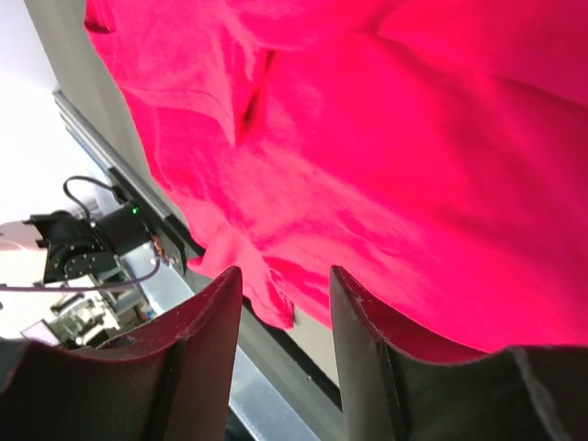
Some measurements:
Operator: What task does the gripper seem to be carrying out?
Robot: It seems to be handling a piece of fabric, perhaps to fold or flatten it.
Operator: Please determine whether the red cloth at pixel (414,137) is closer to the camera than the spot at (122,303). Write 1 for yes and 0 for no.
Robot: 1
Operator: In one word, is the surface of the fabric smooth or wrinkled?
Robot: Wrinkled
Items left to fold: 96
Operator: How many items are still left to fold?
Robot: 96 items
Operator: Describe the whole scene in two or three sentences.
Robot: A bright pinkish-red piece of fabric lies loosely spread and wrinkled over a pale grey surface. Two dark gripper fingers reach in from the bottom edge. On the left, past the edge of the surface, there is a black device with cables and some blurry clutter.
Operator: the depth at the spot at (466,298) in cm? Just the number.
Robot: 16.5
